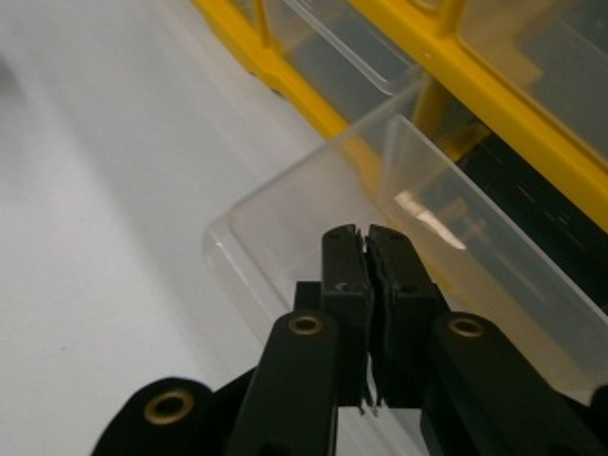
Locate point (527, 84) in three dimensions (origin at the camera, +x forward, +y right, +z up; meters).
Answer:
(0.113, 0.063, 0.040)

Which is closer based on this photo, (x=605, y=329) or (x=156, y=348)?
(x=605, y=329)

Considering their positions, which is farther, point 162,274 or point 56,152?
point 56,152

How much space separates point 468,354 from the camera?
6.2cm

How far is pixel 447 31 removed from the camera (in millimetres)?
124

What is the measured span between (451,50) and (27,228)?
24.5 centimetres

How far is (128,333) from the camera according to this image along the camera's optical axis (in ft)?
0.718

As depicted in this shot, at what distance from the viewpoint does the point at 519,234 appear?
0.122 meters

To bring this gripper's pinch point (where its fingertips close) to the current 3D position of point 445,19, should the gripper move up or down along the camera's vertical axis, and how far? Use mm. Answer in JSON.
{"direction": "up", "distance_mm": 69}

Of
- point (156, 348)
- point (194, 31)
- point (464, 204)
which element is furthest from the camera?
point (194, 31)

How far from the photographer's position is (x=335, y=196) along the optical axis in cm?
24.2

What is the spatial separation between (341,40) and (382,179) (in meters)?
0.059

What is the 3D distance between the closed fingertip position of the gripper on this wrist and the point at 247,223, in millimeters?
37

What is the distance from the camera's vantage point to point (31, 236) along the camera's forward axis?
24.3 cm

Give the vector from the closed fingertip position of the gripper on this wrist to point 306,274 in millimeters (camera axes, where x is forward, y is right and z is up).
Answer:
(113, -12, -19)

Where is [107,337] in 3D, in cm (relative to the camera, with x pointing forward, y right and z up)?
(21.9, -10.2, -5.7)

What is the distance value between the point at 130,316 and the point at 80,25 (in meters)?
0.223

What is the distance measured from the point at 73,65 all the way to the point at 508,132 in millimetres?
292

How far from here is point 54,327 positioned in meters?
0.222

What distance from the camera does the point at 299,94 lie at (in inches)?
9.48

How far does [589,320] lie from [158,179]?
226mm

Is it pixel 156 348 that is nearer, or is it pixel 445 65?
pixel 445 65

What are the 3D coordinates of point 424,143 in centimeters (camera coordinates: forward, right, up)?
(13.6, 4.0, 2.8)

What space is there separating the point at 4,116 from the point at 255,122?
16.7 centimetres

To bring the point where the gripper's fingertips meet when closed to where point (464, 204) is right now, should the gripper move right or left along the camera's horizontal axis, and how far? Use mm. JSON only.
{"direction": "right", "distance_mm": 42}

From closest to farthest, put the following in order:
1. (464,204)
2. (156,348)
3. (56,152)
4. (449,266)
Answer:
1. (464,204)
2. (449,266)
3. (156,348)
4. (56,152)

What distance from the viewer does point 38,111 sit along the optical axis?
278 mm
